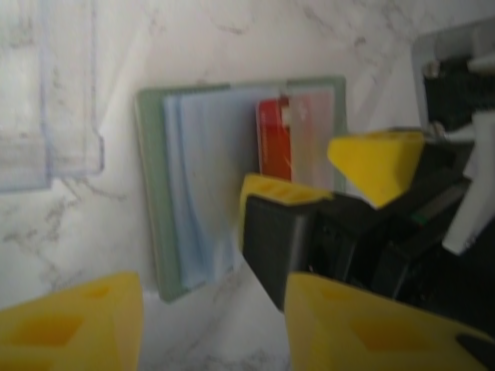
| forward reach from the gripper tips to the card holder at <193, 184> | 0.104 m |
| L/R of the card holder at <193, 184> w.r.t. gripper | left |
